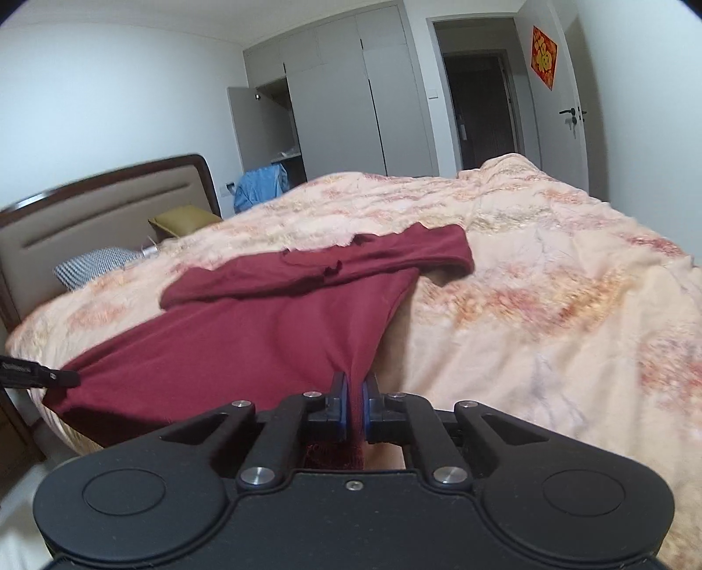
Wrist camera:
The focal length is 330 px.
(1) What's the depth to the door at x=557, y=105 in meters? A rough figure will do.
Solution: 1.8
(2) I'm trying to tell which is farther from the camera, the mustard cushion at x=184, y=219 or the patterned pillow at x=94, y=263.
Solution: mustard cushion
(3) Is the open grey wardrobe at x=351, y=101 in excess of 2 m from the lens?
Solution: yes
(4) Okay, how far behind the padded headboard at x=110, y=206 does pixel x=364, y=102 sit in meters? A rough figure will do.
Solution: 1.2
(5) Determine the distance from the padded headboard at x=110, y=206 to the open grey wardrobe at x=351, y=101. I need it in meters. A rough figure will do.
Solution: 2.3
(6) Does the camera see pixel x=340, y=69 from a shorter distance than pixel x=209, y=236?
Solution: no
